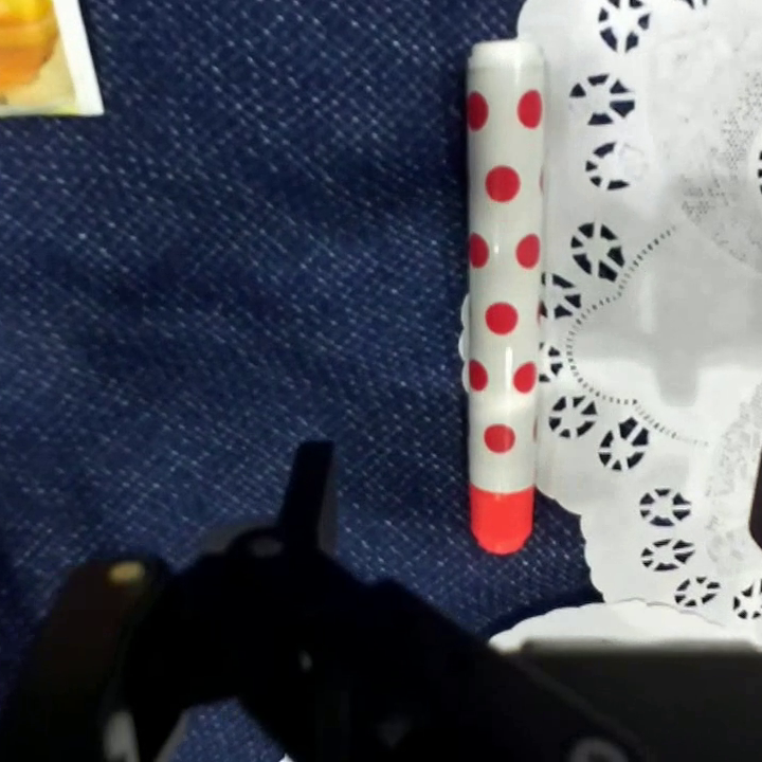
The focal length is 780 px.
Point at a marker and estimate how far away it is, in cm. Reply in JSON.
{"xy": [505, 72], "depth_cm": 16.1}
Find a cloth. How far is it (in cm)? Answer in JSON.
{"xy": [133, 294], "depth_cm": 19.1}
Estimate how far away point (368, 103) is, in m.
0.175
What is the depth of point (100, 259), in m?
0.188
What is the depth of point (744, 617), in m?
0.227
